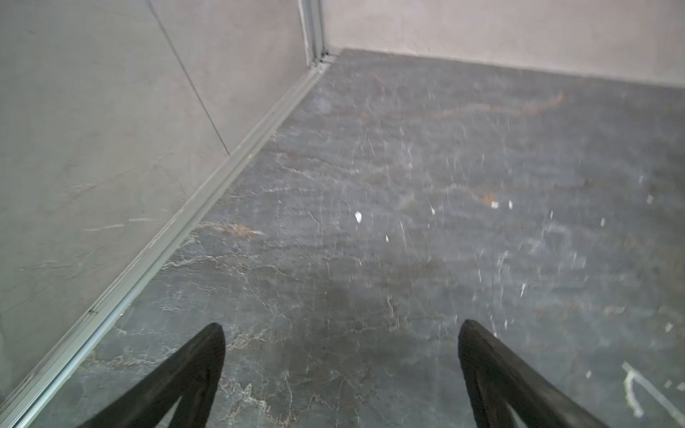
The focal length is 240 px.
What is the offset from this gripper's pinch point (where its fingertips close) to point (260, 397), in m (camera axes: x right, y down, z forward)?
(-0.053, 0.068, 0.066)

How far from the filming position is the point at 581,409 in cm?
5.6

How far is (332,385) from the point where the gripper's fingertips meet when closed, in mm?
91

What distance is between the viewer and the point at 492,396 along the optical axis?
8.0 cm

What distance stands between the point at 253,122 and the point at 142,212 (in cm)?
19.6

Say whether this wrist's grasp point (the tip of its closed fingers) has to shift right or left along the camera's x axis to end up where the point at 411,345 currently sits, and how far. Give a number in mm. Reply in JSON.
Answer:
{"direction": "right", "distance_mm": 51}

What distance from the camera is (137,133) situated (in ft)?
0.823

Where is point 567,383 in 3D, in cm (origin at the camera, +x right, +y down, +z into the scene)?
(14.4, 10.5, 15.3)

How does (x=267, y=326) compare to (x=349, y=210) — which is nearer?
(x=267, y=326)

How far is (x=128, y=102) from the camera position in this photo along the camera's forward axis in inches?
9.38

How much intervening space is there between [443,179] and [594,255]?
5.26 inches

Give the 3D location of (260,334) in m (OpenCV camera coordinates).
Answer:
(-0.062, 0.091, 0.182)

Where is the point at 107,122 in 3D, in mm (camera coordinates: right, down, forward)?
(-224, -75, 228)

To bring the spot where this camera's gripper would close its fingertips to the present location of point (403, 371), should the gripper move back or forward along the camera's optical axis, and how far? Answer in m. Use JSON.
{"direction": "forward", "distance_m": 0.068}

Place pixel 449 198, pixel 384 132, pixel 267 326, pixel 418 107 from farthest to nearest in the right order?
pixel 418 107, pixel 384 132, pixel 449 198, pixel 267 326

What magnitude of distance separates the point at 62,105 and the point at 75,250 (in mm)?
124

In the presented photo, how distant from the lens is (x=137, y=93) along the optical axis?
24.3 centimetres

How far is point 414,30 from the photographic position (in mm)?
406

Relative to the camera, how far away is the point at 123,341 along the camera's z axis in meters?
0.186

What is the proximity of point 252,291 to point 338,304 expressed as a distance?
7.3 centimetres

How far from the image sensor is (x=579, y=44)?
33.2 centimetres

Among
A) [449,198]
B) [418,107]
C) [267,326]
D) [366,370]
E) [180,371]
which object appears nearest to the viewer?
[180,371]

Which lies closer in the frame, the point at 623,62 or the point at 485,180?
the point at 485,180

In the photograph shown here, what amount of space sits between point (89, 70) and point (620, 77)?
24.85 inches

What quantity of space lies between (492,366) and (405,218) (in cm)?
16.3

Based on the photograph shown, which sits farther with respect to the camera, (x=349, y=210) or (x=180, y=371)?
(x=349, y=210)

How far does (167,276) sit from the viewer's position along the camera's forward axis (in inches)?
8.49
